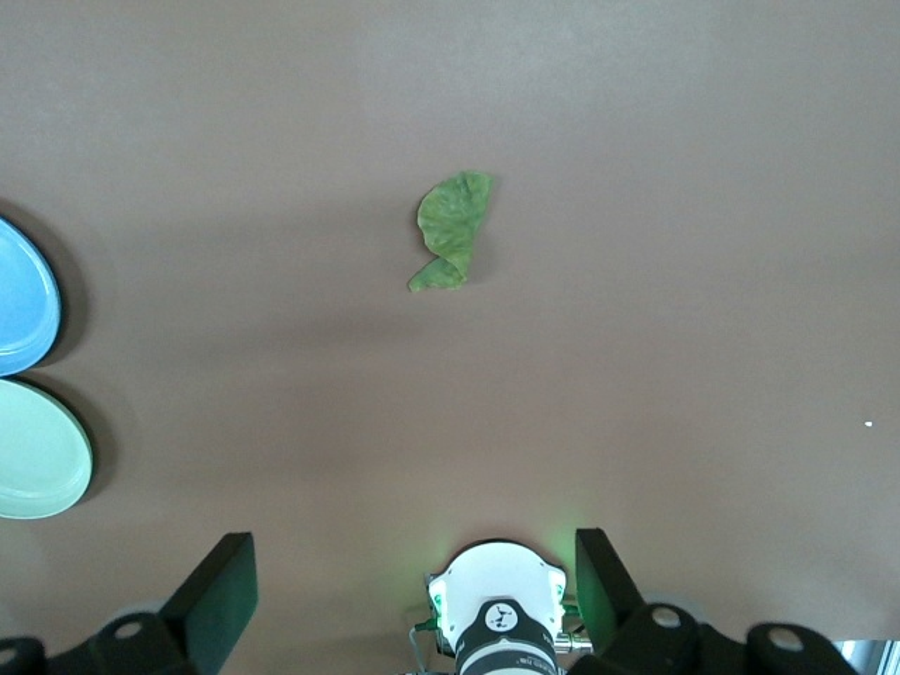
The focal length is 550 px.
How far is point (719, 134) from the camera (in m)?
0.539
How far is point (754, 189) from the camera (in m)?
0.561
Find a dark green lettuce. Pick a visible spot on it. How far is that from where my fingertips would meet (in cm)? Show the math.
Where the fingertips would meet: at (417, 537), depth: about 16.4 cm
Dark green lettuce: at (450, 229), depth: about 56.2 cm
Ahead = object depth - fingertip depth = 56.2 - 16.4 = 39.8 cm
Right of the fingertips: about 0.8 cm
Down from the fingertips: about -17.3 cm
Straight-line distance = sqrt(ahead^2 + right^2 + down^2) = sqrt(39.8^2 + 0.8^2 + (-17.3)^2) = 43.4 cm
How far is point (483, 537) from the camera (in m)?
0.733
